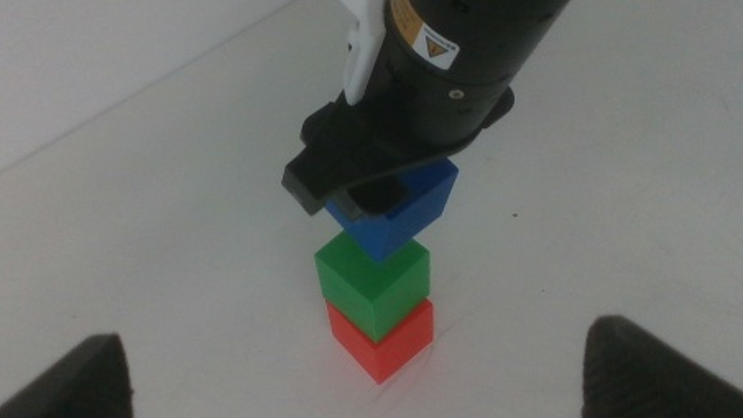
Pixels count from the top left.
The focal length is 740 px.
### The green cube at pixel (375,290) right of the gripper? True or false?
True.

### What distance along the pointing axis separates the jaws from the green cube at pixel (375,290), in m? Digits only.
0.288

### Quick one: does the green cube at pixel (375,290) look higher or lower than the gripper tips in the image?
Higher.

